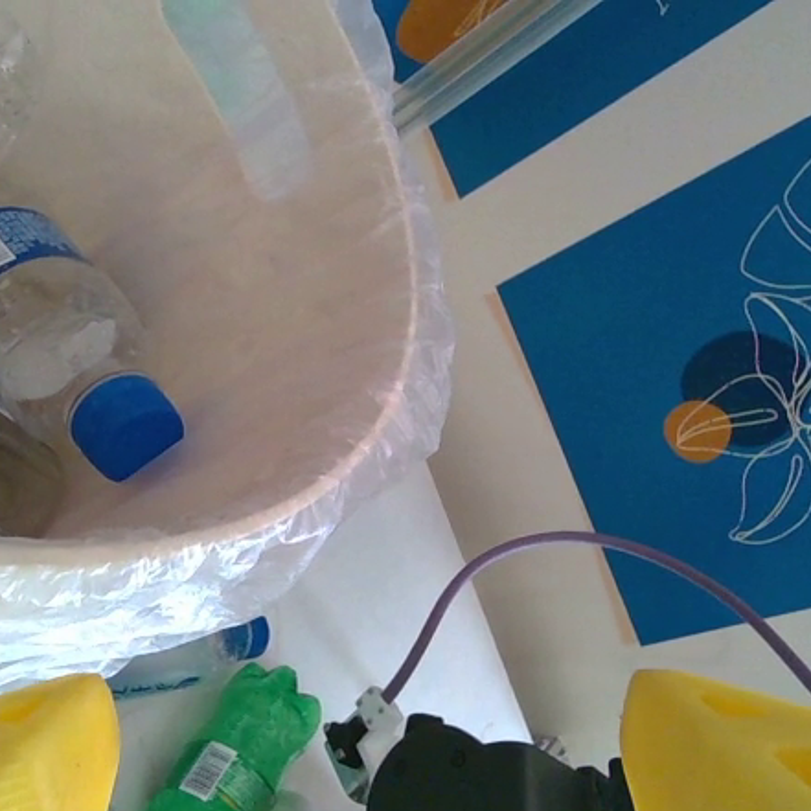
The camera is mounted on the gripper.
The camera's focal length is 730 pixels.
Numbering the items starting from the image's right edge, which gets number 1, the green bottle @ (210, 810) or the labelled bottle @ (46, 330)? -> the green bottle
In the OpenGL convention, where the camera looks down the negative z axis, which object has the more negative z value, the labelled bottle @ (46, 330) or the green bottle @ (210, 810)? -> the green bottle
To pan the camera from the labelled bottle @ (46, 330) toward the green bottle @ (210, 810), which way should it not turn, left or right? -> left
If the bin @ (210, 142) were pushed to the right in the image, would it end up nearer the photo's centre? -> yes
